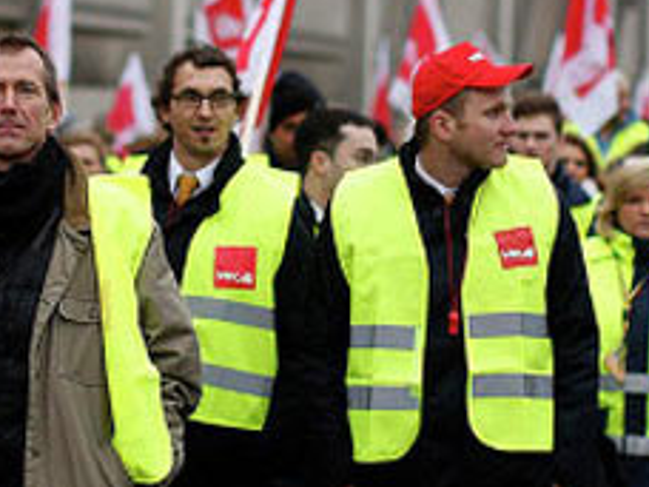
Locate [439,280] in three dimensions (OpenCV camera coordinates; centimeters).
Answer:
(29, 9, 610)

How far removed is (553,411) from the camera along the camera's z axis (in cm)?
611

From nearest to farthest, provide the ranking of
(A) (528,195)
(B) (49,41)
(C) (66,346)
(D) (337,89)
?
(C) (66,346)
(A) (528,195)
(B) (49,41)
(D) (337,89)

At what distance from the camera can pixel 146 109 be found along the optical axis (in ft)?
76.5

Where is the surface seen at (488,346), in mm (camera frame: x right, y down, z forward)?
(403, 253, 6027)

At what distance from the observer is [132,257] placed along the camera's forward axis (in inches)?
212

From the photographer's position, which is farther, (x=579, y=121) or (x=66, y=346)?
(x=579, y=121)

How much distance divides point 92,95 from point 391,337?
2420 cm

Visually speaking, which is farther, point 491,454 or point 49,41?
point 49,41

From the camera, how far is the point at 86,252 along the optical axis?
5.32m

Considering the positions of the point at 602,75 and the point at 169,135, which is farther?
the point at 602,75

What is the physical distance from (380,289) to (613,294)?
8.92 ft

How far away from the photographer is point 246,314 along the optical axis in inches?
271

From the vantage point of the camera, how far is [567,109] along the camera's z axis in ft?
50.2

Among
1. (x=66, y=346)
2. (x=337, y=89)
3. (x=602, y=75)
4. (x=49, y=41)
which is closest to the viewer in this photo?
(x=66, y=346)

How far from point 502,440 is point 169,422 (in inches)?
38.3

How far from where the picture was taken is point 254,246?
6873 mm

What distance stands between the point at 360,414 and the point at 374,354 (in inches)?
6.0

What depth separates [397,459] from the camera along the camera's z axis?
6009mm

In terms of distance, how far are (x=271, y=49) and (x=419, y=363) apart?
140 inches

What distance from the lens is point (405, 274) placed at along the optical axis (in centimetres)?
610

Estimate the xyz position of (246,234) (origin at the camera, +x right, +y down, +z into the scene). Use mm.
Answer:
(-221, -24, 6880)

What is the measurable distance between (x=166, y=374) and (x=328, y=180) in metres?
2.56
